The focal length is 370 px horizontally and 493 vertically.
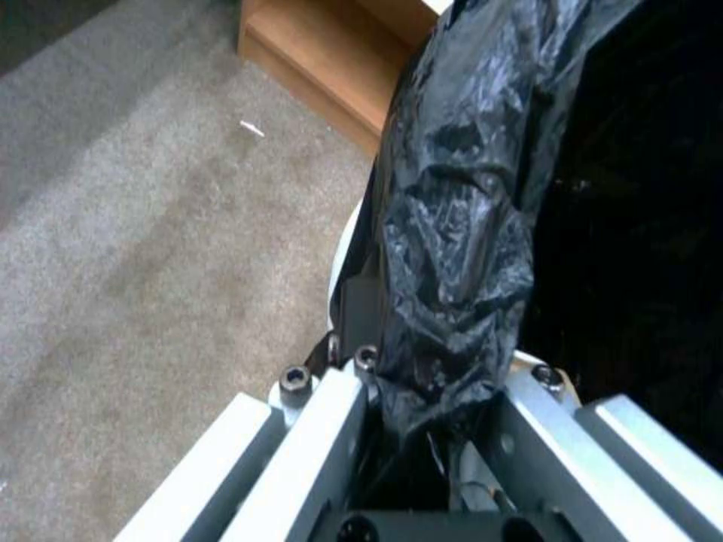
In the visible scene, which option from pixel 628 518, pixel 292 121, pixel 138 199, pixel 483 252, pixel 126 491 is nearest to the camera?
pixel 628 518

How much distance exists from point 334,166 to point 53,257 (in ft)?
1.569

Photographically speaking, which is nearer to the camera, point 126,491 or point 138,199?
point 126,491

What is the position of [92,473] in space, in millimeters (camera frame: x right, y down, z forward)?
(-318, 180, 432)

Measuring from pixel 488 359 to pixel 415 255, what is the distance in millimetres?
26

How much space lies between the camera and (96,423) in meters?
0.451

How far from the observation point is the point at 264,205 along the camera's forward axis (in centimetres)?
66.7

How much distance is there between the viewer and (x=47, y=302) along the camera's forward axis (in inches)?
18.88

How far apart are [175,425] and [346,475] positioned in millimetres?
478

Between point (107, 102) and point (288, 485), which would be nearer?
point (288, 485)

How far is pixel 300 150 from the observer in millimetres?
748

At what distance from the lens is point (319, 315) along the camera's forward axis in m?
0.622

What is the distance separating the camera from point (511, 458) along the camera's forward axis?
0.295 feet

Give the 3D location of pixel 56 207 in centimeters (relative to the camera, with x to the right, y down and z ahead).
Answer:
(-44.2, -7.0, 52.9)

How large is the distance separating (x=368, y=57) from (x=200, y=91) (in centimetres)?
37.1

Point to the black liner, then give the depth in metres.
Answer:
(452,248), 0.087 metres

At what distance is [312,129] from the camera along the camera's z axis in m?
0.784

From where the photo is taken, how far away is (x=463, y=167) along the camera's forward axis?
8.8 cm
